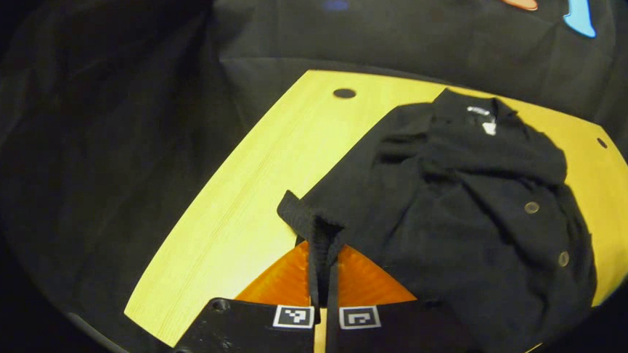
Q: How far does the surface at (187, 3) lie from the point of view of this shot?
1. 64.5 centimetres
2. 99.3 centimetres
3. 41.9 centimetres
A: 3.
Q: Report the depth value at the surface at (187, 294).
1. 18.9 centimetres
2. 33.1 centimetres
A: 1.
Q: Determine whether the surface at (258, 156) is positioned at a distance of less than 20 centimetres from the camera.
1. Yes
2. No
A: 2.
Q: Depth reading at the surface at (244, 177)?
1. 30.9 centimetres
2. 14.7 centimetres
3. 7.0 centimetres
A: 1.
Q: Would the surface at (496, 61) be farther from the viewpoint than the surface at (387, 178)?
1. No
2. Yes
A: 2.
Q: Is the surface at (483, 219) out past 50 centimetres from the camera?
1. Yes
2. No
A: 2.
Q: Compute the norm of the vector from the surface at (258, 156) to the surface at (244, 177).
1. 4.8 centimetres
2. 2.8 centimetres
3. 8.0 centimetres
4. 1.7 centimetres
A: 1.
